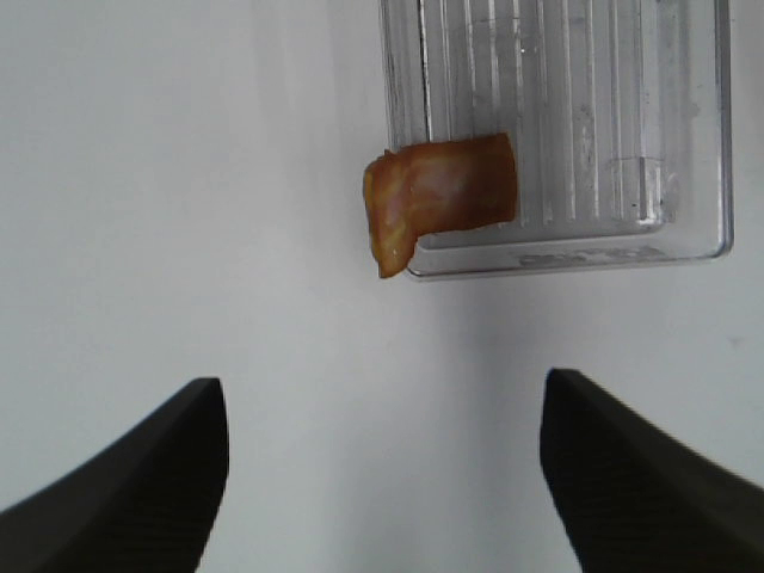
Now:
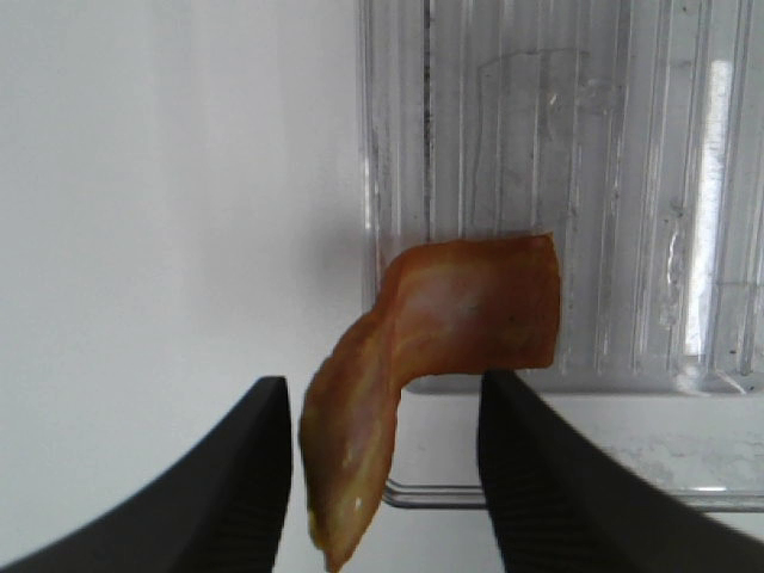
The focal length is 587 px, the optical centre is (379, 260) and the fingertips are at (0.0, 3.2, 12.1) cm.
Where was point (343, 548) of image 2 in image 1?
[389, 268]
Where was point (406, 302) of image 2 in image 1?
[417, 178]
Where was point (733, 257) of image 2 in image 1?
[625, 140]
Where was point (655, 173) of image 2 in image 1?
[568, 90]
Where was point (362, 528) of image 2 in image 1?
[398, 269]
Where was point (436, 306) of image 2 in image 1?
[437, 186]
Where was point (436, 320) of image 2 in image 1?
[438, 195]
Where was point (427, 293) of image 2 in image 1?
[431, 176]
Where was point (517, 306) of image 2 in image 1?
[488, 181]
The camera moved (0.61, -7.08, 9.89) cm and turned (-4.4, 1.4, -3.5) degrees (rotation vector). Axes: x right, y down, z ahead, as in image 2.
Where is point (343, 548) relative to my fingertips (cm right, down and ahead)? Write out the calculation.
In image 1: (389, 268)
Lens distortion: small
Without the rotation = (389, 268) rotated by (4.4, -1.4, 3.5) degrees = (376, 223)
Disparity in y = 223 − 548 = -325 px
Pixels from centre = 223 − 260 = -37 px
Depth = (focal length × move down − pixels from centre × move ahead) / disparity = (587 × (-7.08) − (-37) × 9.89) / (-325) = (-4155.96 − (-365.93)) / (-325) = -3790.03 / (-325) = 11.7 cm
Right of the camera = (x − centre x) × depth / focal length = (343 − 379) × 11.7 / 587 = -0.7 cm
Down from the camera = (y − centre y) × depth / focal length = (548 − 260) × 11.7 / 587 = 5.7 cm
From the fingertips = (right, down, depth) − fingertips = (-0.7, 5.7, 11.7) − (0.0, 3.2, 12.1) = (-0.7, 2.5, -0.4) cm
Between the fingers? no
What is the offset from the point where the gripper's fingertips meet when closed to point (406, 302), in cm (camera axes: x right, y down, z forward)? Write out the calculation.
In image 1: (417, 178)
Lens distortion: small
Without the rotation = (417, 178) rotated by (4.4, -1.4, 3.5) degrees = (409, 134)
Disparity in y = 134 − 302 = -168 px
Pixels from centre = 134 − 260 = -126 px
Depth = (focal length × move down − pixels from centre × move ahead) / disparity = (587 × (-7.08) − (-126) × 9.89) / (-168) = (-4155.96 − (-1246.14)) / (-168) = -2909.82 / (-168) = 17.3 cm
Right of the camera = (x − centre x) × depth / focal length = (406 − 379) × 17.3 / 587 = 0.8 cm
Down from the camera = (y − centre y) × depth / focal length = (302 − 260) × 17.3 / 587 = 1.2 cm
From the fingertips = (right, down, depth) − fingertips = (0.8, 1.2, 17.3) − (0.0, 3.2, 12.1) = (0.8, -2.0, 5.2) cm
Between the fingers? no
